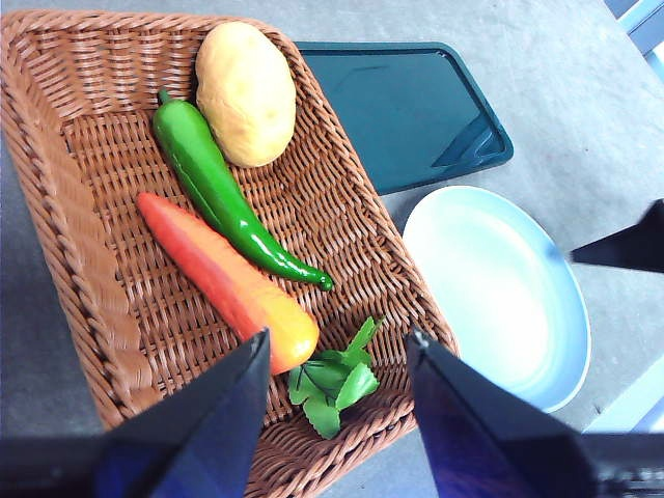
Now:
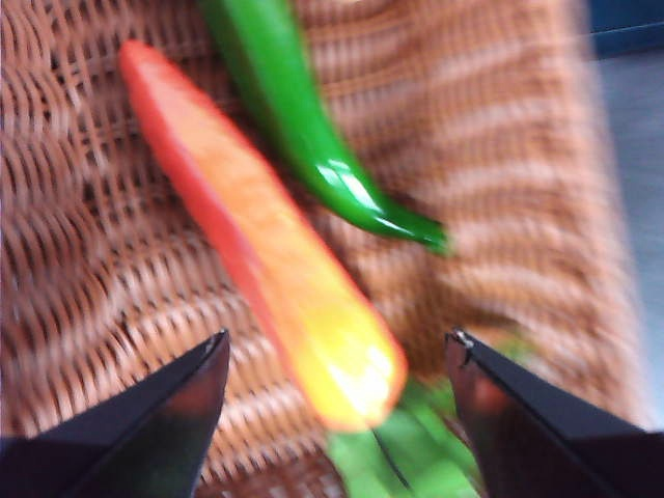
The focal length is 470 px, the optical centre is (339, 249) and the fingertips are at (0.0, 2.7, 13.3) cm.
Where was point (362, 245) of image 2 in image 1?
[286, 290]
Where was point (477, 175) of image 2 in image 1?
[341, 241]
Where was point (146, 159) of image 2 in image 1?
[153, 256]
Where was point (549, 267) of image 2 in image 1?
[390, 273]
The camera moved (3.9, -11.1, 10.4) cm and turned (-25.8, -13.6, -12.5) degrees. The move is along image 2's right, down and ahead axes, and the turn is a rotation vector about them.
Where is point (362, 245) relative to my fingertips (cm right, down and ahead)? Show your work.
In image 1: (286, 290)
Lens distortion: small
With the camera's turn undone = (286, 290) rotated by (25.8, 13.6, 12.5) degrees = (416, 70)
Parallax in y = 70 - 245 = -175 px
Pixels from centre = 70 - 249 = -179 px
Depth = (focal length * move down - pixels from centre * move ahead) / parallax = (470 * (-11.1) - (-179) * 10.4) / (-175) = (-5217 - (-1861.6)) / (-175) = -3355.4 / (-175) = 19.2 cm
Right of the camera = (x - centre x) * depth / focal length = (362 - 339) * 19.2 / 470 = 0.9 cm
Down from the camera = (y - centre y) * depth / focal length = (245 - 249) * 19.2 / 470 = -0.2 cm
From the fingertips = (right, down, depth) - fingertips = (0.9, -0.2, 19.2) - (0.0, 2.7, 13.3) = (0.9, -2.9, 5.9) cm
Is that point where the fingertips would close? no
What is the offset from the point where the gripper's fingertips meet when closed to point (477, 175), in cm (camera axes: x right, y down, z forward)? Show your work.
In image 1: (341, 241)
Lens distortion: small
With the camera's turn undone = (341, 241) rotated by (25.8, 13.6, 12.5) degrees = (491, 23)
Parallax in y = 23 - 175 = -152 px
Pixels from centre = 23 - 249 = -226 px
Depth = (focal length * move down - pixels from centre * move ahead) / parallax = (470 * (-11.1) - (-226) * 10.4) / (-152) = (-5217 - (-2350.4)) / (-152) = -2866.6 / (-152) = 18.9 cm
Right of the camera = (x - centre x) * depth / focal length = (477 - 339) * 18.9 / 470 = 5.5 cm
Down from the camera = (y - centre y) * depth / focal length = (175 - 249) * 18.9 / 470 = -3.0 cm
From the fingertips = (right, down, depth) - fingertips = (5.5, -3.0, 18.9) - (0.0, 2.7, 13.3) = (5.5, -5.7, 5.6) cm
Is that point where the fingertips would close? no
